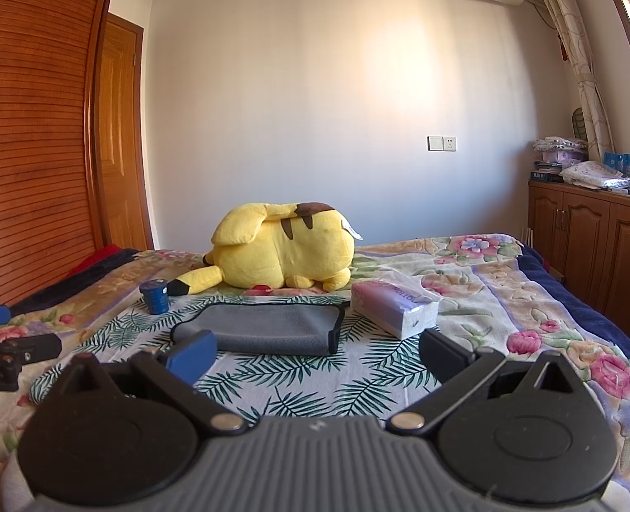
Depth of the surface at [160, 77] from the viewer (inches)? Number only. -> 65.6
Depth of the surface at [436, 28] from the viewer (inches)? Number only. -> 53.5
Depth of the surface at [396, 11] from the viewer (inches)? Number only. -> 53.7
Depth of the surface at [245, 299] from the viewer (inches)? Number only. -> 26.7
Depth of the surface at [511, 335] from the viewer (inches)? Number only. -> 18.6
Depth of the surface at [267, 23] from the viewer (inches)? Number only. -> 58.7
